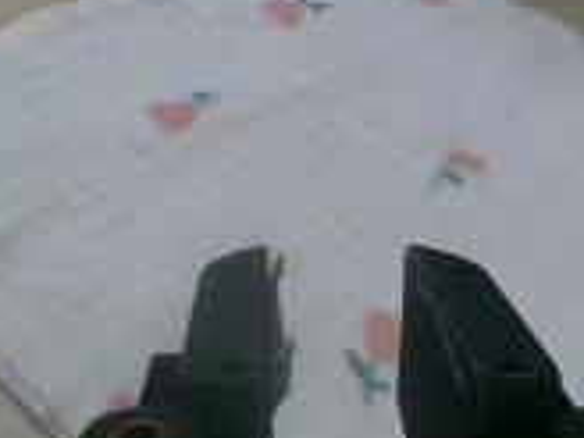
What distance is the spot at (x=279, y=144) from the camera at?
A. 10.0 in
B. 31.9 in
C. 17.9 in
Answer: A
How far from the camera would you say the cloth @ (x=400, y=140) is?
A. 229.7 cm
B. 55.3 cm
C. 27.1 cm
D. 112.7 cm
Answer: C
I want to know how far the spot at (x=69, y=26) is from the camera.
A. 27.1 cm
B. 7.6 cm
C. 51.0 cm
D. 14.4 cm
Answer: A
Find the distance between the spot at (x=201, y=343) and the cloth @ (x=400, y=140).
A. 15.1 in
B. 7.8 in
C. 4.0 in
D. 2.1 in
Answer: B
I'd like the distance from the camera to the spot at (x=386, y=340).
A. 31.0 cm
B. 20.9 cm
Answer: B
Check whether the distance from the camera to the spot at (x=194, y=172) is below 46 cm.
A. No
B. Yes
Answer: B
